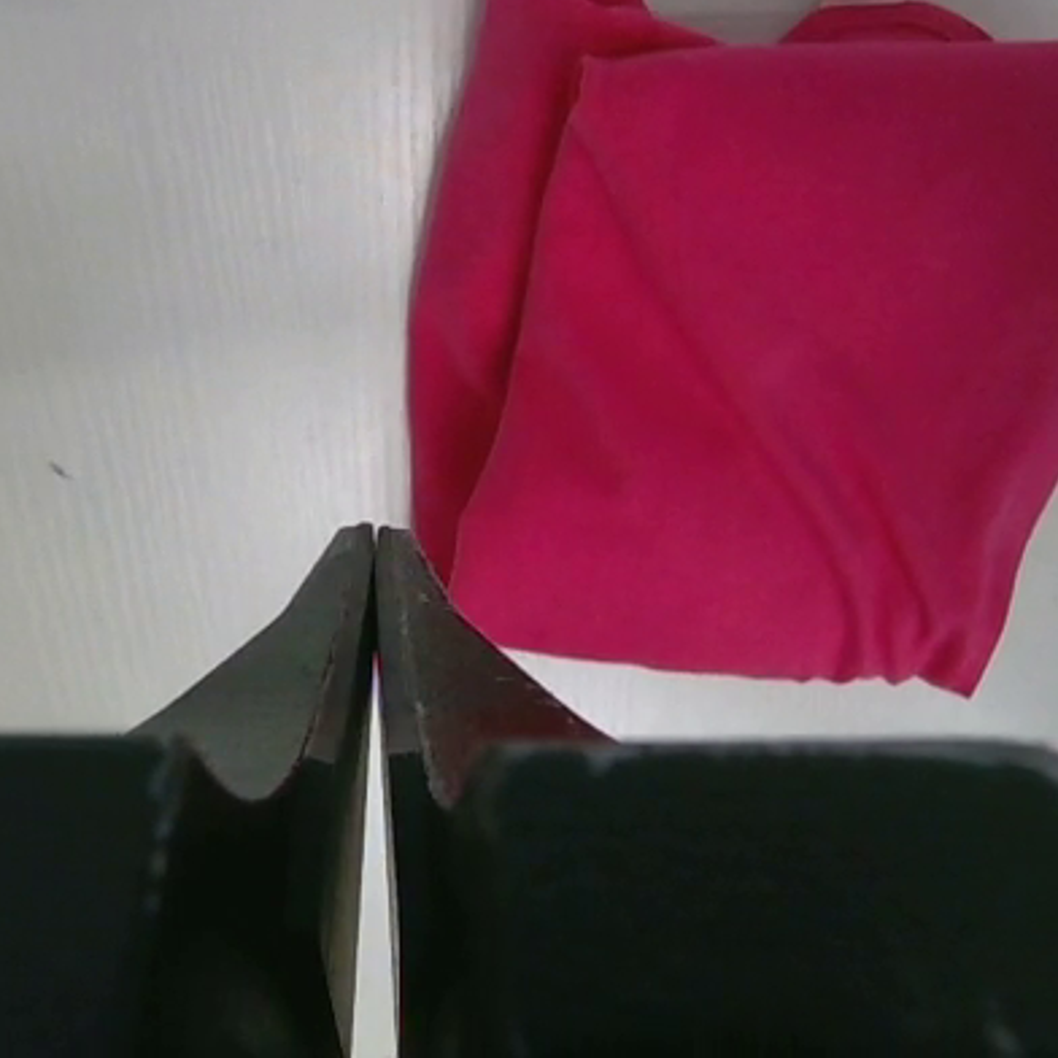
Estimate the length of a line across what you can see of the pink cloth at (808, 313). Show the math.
True span: about 18.7 cm
Edges: (735, 670), (872, 9)
Span in pixels = sqrt((872 - 735)^2 + (670 - 9)^2) = 675 px
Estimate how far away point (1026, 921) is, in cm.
2.9
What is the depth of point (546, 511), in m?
0.281
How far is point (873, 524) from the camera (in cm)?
28.6
